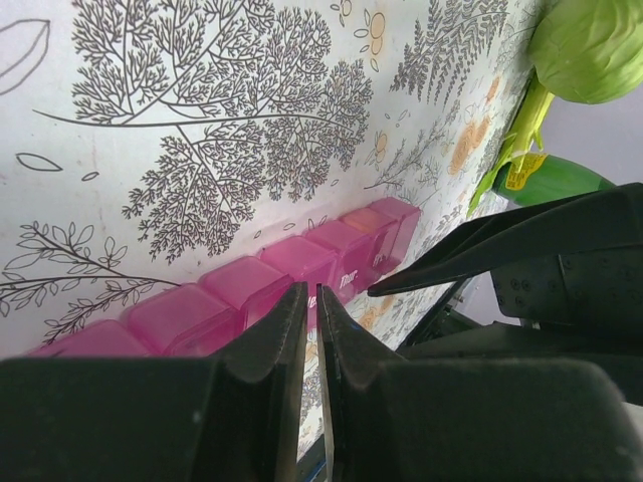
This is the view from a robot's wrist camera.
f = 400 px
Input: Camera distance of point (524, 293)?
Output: 21.2 centimetres.
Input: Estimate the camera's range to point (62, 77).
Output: 8.0 centimetres.
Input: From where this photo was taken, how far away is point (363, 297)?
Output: 28.5 centimetres.
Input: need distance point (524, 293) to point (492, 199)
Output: 36.6 centimetres.
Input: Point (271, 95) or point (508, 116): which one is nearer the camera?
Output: Point (271, 95).
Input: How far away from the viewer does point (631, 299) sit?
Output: 15.8 centimetres.
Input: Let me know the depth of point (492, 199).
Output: 54.1 centimetres.
